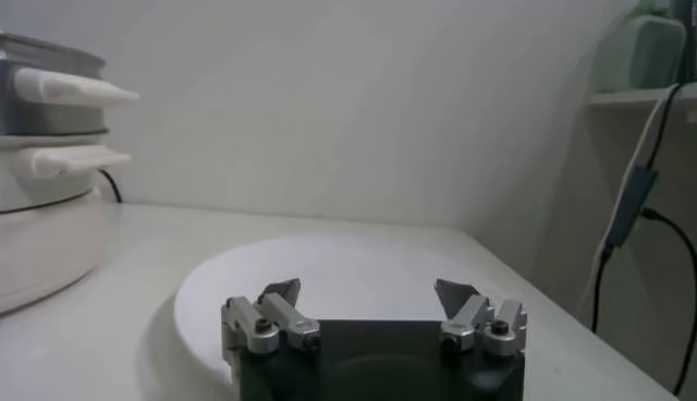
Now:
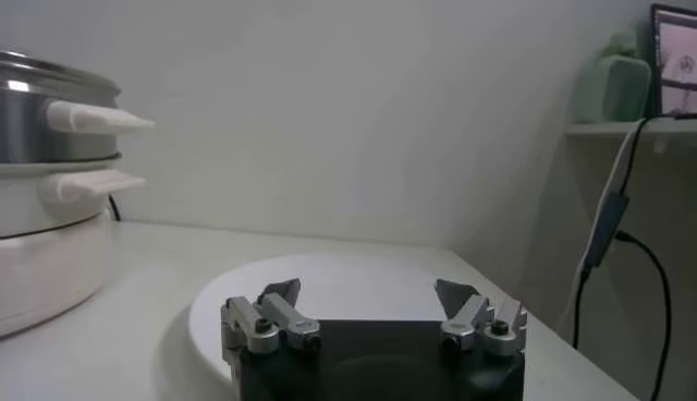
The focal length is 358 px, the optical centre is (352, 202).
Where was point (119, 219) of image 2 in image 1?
[120, 201]
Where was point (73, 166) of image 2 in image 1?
[49, 140]
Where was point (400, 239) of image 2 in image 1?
[408, 219]
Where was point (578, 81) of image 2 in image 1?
[603, 46]
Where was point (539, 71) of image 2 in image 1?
[559, 36]
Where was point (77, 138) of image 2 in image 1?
[54, 110]
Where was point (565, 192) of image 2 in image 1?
[586, 168]
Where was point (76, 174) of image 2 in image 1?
[53, 149]
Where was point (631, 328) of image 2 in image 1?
[654, 311]
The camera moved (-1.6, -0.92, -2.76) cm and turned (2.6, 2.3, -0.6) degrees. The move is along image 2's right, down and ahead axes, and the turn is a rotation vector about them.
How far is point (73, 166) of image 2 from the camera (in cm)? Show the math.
In image 1: (49, 140)
Lens distortion: small
Corrected for the turn = (49, 140) rotated by (-2.6, -2.3, 0.6) degrees = (26, 151)
Disparity in x = 26 - 73 = -47 px
Pixels from centre = 26 - 352 = -326 px
Depth = (focal length · move right - pixels from centre · move ahead) / disparity = (358 · (-1.6) - (-326) · (-2.76)) / (-47) = (-572.8 - 899.76) / (-47) = -1472.56 / (-47) = 31.3 cm
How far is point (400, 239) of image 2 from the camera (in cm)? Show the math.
In image 1: (408, 219)
Lens distortion: small
Corrected for the turn = (408, 219) rotated by (-2.6, -2.3, 0.6) degrees = (393, 236)
Disparity in x = 393 - 400 = -7 px, too small to triangulate
Depth ≈ 73.3 cm
